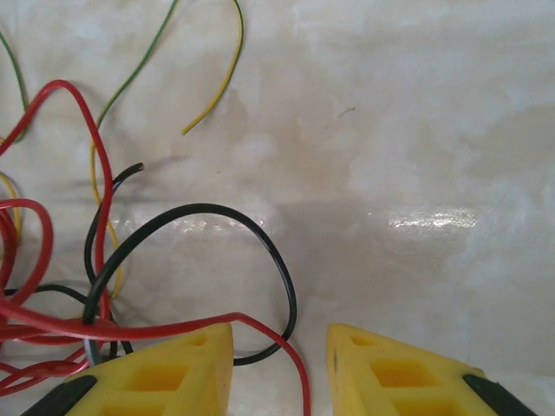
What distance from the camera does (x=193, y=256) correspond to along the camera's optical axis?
157mm

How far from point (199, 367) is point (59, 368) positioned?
136mm

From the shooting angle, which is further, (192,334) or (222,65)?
(222,65)

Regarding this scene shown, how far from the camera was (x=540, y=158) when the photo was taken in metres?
0.129

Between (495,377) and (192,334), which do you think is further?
(495,377)

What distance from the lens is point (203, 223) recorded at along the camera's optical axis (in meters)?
0.154

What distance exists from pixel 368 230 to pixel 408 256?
0.020 m

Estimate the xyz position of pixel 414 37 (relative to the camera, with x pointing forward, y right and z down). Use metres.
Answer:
(0.131, 0.053, -0.068)

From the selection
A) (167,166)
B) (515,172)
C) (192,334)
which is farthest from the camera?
(167,166)

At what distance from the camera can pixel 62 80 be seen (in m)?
0.155

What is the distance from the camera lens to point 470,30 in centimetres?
12.8

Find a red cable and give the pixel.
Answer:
(298,363)

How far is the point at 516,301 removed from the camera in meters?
0.137

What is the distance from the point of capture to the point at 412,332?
0.478 ft

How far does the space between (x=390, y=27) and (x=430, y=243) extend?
0.287 ft

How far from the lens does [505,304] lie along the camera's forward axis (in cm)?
13.8

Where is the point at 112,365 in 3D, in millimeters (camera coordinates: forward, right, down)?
(68, -33, 31)

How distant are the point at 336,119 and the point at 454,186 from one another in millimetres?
54
